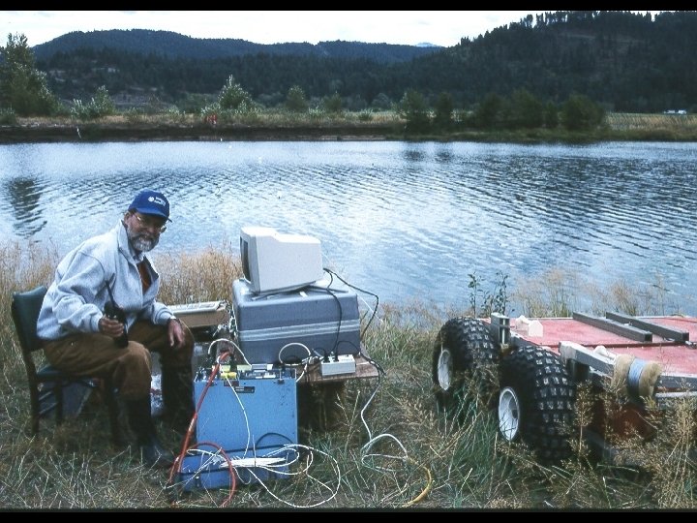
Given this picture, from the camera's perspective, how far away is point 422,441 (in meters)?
4.01

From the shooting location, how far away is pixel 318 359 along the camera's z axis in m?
4.16

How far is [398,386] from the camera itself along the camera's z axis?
5.09 m

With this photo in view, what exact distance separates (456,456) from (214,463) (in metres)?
1.25

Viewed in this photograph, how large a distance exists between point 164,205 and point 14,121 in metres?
59.0

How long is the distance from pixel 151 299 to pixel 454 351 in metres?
1.83

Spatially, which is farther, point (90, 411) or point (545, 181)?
point (545, 181)

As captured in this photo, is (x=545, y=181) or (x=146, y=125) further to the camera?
(x=146, y=125)

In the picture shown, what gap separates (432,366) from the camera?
5.23 meters

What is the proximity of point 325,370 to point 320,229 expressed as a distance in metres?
15.8

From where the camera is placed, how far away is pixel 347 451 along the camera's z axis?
3951 mm

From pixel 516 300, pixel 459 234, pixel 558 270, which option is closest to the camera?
pixel 516 300

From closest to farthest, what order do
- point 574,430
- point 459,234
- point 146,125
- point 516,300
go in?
point 574,430 → point 516,300 → point 459,234 → point 146,125

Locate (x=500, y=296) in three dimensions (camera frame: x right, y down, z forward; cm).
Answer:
(153, 36, 740)

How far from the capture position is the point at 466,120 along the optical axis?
7100cm

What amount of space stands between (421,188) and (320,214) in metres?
7.60

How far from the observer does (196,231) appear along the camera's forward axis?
1838cm

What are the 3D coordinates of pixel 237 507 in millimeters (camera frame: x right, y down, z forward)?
(-529, 1176, 3498)

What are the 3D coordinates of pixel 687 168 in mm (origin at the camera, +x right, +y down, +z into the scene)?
(16606, -4572, 35875)

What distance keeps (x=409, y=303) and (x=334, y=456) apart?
8.18 metres

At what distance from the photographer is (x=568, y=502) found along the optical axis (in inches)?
137

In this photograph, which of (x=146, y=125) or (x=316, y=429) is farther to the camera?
(x=146, y=125)

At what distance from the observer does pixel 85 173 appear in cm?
3142
